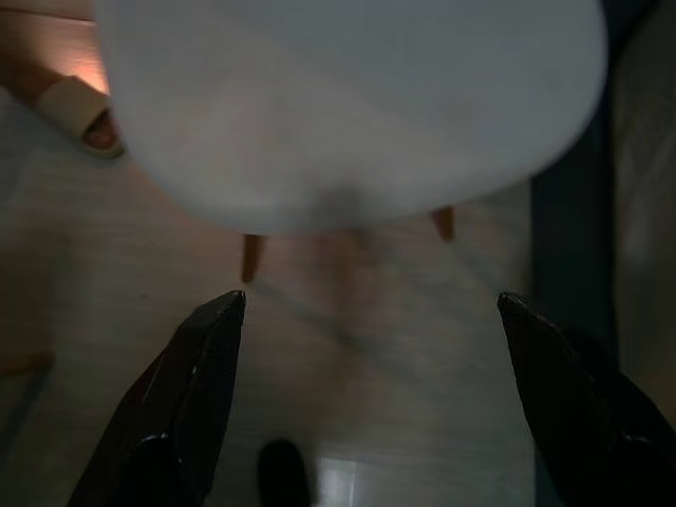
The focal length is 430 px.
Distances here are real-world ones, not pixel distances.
direct distance pixel column 608, row 211–pixel column 644, row 172 ... 6.1 cm
farther one between pixel column 612, row 290 and pixel column 554, row 351 ... pixel column 612, row 290
camera depth of pixel column 105, row 66 ... 31.6 cm
pixel column 608, row 211 depth ... 47.1 cm
distance pixel column 554, row 351 to pixel column 612, row 290 ... 44.7 cm
